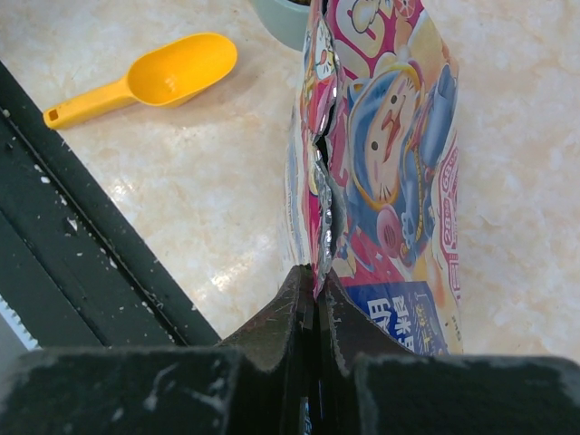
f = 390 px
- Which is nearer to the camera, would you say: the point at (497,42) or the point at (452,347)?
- That would be the point at (452,347).
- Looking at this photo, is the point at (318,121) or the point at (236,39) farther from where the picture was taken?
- The point at (236,39) sits farther back.
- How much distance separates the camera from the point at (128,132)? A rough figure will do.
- 47 cm or so.
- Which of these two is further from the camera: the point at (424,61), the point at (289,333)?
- The point at (424,61) lies farther out.
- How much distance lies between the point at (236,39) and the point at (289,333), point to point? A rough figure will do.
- Just about 45 cm.
